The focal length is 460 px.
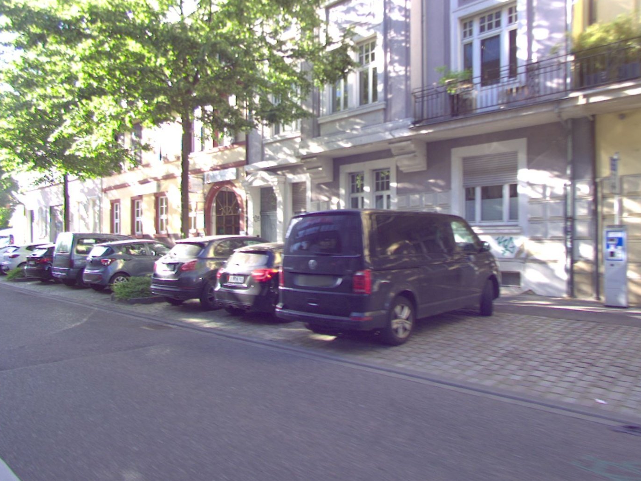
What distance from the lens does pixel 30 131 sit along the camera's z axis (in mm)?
17332

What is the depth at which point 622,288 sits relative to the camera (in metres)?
9.27

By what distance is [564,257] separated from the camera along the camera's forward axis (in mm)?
10784

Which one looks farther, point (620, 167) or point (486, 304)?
point (620, 167)

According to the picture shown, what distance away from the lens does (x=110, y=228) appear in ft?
93.0

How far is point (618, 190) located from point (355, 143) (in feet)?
23.4

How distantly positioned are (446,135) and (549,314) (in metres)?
5.44

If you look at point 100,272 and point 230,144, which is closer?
point 100,272

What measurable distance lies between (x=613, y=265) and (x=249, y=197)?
43.0ft

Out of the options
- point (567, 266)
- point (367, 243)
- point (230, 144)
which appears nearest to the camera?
point (367, 243)

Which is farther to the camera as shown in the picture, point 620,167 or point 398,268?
point 620,167

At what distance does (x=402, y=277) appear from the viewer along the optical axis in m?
6.54

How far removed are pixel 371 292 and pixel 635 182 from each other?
7410 millimetres

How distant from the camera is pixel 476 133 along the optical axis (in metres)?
12.0

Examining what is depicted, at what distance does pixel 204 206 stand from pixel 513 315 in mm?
15580

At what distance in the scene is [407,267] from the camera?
6.61 metres

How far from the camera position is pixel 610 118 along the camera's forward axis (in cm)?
1017

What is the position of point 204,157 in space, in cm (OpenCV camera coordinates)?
(-529, -368, 2135)

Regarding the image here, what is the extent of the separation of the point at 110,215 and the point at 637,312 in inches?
1071

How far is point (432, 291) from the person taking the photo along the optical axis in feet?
23.4

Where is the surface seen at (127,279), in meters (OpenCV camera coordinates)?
(-5.69, 1.11, 13.96)

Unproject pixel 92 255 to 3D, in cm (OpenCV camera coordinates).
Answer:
(-690, 44, 1431)

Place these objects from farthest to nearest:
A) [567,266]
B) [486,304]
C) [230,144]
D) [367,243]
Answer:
[230,144]
[567,266]
[486,304]
[367,243]
